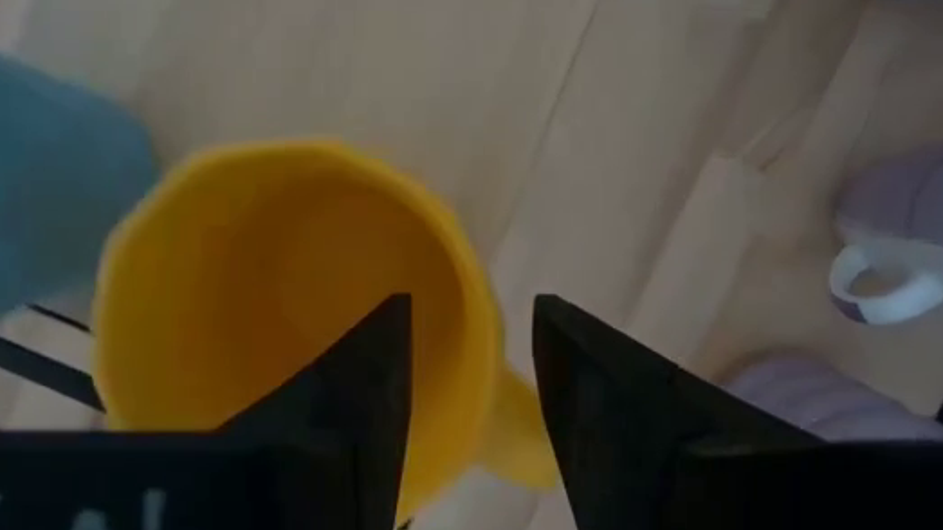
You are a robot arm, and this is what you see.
Prompt: If the picture were mirrored vertically, on which side of the blue mug @ (x=2, y=164) would the handle @ (x=900, y=303) show up, left or right?
Response: right

Prompt: To slide the handle @ (x=900, y=303) toward the centre of the photo, which side of it should I push, left or right?
Response: right

Prompt: After exchanging the positions of the handle @ (x=900, y=303) and the blue mug @ (x=2, y=164), would the camera see the blue mug @ (x=2, y=164) as the nearer of the two?
Response: no

